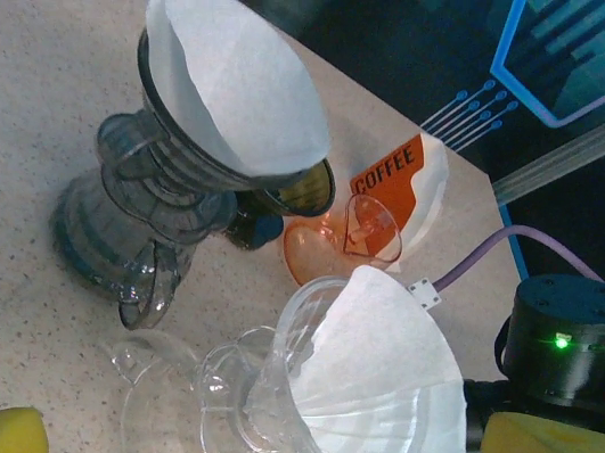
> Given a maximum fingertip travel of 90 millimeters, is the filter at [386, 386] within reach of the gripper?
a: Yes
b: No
b
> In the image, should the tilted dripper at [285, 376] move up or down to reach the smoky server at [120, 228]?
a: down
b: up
b
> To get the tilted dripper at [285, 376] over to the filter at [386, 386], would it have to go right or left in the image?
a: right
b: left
a
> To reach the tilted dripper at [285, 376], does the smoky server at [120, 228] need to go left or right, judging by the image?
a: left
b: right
b
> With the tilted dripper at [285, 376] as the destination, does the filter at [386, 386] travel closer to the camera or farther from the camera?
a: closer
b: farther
a
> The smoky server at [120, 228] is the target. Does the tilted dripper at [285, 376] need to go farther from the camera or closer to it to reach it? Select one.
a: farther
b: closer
a
